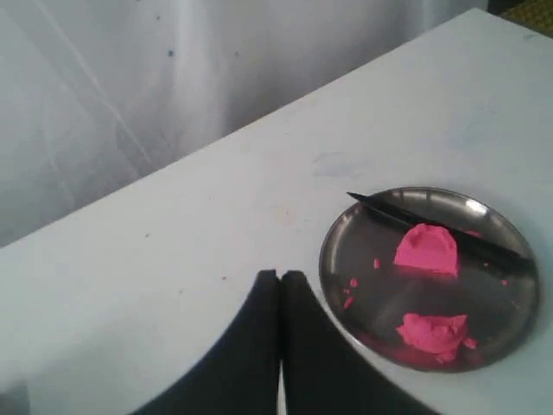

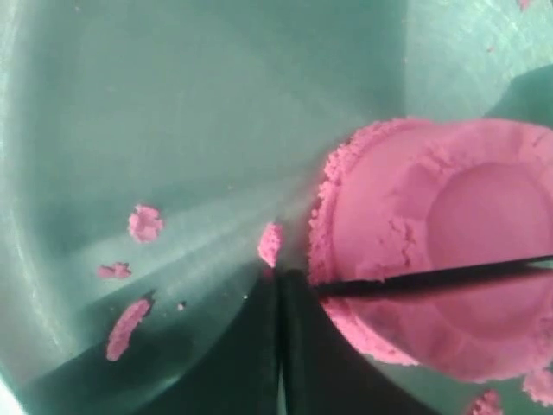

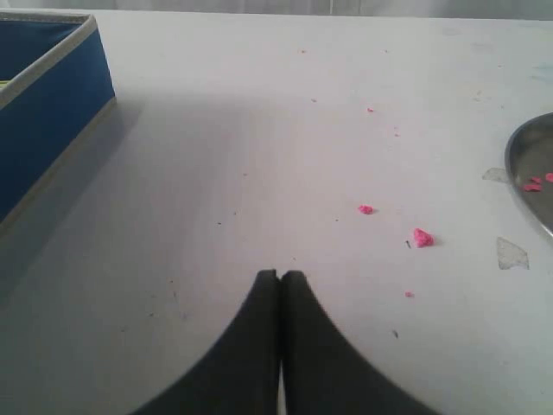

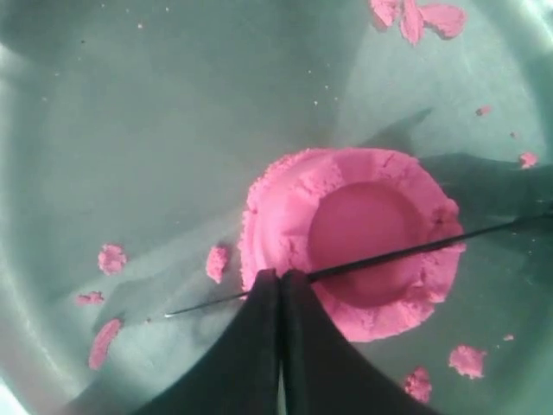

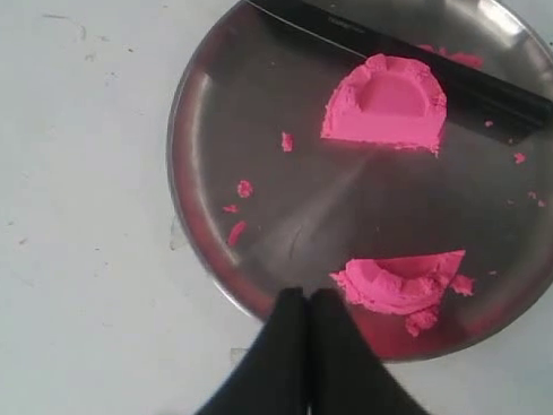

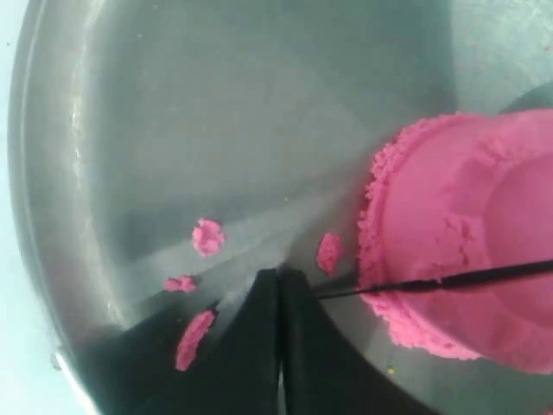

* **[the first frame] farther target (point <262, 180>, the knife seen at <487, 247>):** point <262, 180>
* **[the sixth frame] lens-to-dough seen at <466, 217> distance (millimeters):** 96
